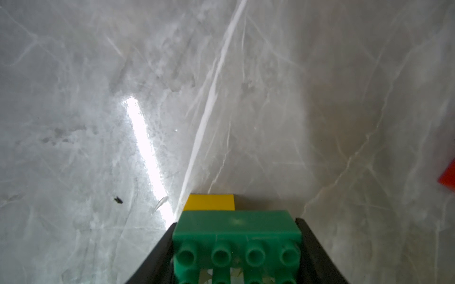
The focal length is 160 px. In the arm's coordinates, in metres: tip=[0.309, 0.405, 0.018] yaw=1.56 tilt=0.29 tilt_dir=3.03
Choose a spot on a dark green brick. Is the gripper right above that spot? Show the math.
Dark green brick: pixel (237, 237)
Spot straight below the gripper: (227, 232)
Gap right in the image ≈ 0.004 m
Gap up in the image ≈ 0.013 m, after correcting for the viewing angle (in raw pixels, the point is below the landing spot)
Image right, in the arm's axes = (cos(yaw), sin(yaw)) = (cos(1.56), sin(1.56)) = (0.011, 1.000)
Image up, in the arm's axes = (-sin(yaw), cos(yaw)) = (-1.000, 0.011)
Move = gap right × image right + gap up × image up = 0.004 × (0.011, 1.000) + 0.013 × (-1.000, 0.011) = (-0.013, 0.004) m
Target = tip + move = (0.309, 0.405) + (-0.013, 0.004) = (0.296, 0.409) m
Distance to move = √((-0.013)² + 0.004²) = 0.014 m
Lined up (within 0.02 m)? 0.014 < 0.02, so yes
